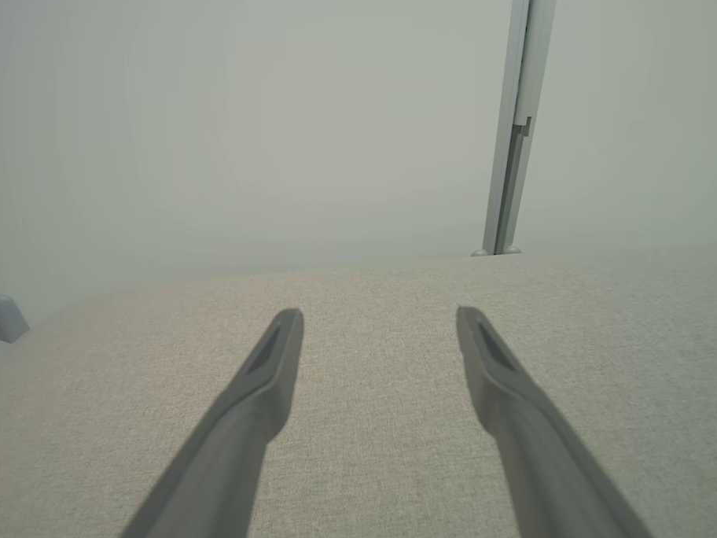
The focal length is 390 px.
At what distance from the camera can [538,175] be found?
30.27 inches

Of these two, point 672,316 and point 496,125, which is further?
point 496,125

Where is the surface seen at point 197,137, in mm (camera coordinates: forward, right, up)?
(672, -267, 220)

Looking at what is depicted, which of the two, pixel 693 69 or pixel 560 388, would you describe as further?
pixel 693 69

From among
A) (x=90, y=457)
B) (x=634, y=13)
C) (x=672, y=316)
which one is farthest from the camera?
(x=634, y=13)

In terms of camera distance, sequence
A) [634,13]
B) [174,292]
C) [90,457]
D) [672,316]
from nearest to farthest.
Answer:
[90,457], [672,316], [174,292], [634,13]

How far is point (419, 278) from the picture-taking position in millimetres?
462

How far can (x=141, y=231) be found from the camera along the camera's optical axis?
0.729m

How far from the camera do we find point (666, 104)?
2.329 ft

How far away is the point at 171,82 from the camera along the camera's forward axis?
0.633m

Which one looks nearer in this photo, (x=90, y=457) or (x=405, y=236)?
(x=90, y=457)

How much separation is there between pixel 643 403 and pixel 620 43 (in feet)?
2.279

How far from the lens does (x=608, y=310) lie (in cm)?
37.8

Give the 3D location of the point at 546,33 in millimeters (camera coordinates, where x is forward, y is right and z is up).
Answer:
(657, 327, 412)

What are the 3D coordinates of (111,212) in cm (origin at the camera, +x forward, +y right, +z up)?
(70.6, -43.5, 9.9)

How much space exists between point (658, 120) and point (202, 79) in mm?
848

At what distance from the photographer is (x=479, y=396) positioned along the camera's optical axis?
8.6 cm

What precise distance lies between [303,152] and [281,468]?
1.868 ft

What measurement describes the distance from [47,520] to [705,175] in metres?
1.153

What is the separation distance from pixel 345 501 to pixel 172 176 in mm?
639

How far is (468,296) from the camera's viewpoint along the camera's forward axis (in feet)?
1.343

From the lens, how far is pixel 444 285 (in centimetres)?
43.8

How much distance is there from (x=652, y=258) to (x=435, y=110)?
1.407ft
